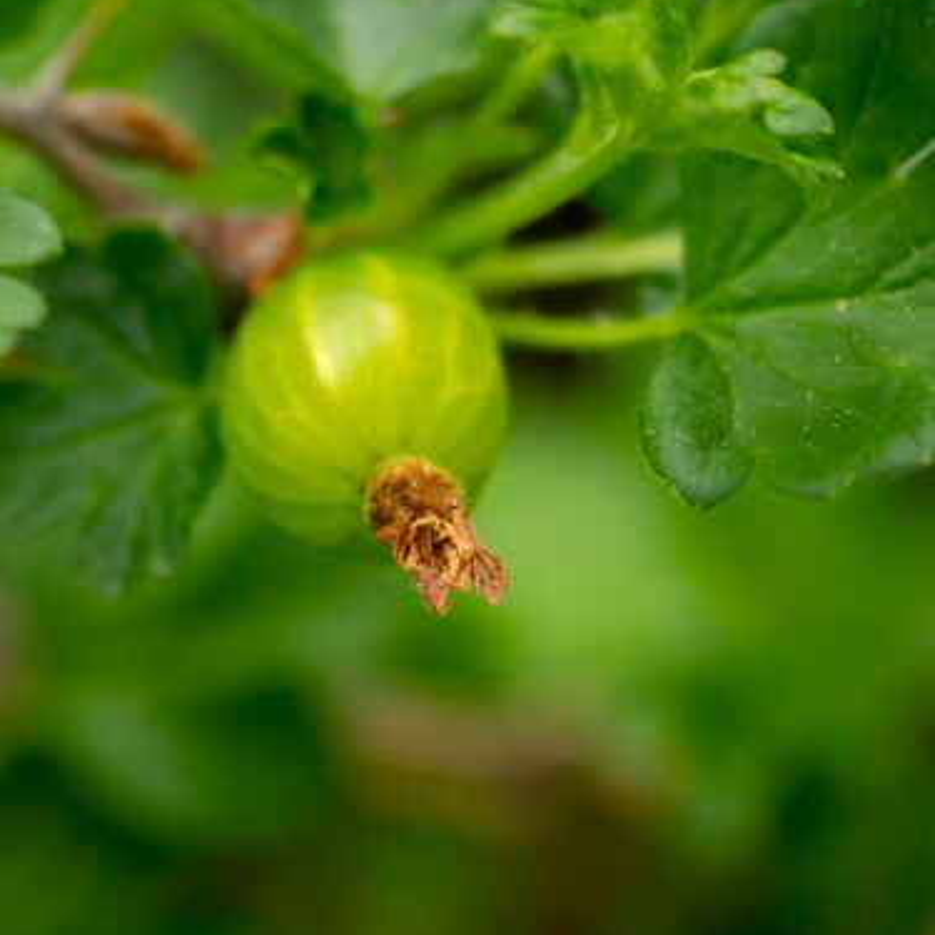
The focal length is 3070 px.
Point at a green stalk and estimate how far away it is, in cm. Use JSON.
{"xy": [574, 263], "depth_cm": 14.3}
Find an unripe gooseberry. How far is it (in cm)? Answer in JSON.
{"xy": [372, 412], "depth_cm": 12.8}
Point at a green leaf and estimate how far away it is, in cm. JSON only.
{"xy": [108, 412], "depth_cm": 14.0}
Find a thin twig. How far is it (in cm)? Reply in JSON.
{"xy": [115, 200], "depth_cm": 15.3}
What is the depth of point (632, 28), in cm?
12.3
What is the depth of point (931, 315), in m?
0.125
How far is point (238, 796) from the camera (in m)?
0.203
